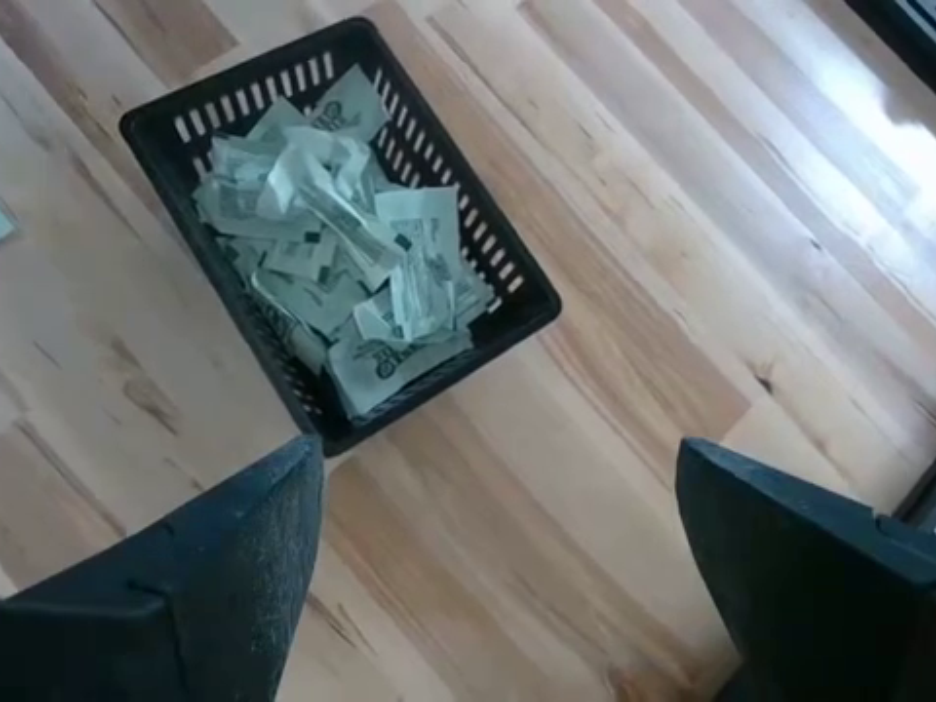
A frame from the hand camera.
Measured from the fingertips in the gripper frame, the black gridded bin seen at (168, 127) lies 12.3 cm to the left, 5.1 cm up and 17.0 cm forward.
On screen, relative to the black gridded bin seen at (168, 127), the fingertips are lower.
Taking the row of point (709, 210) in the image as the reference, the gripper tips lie below it.
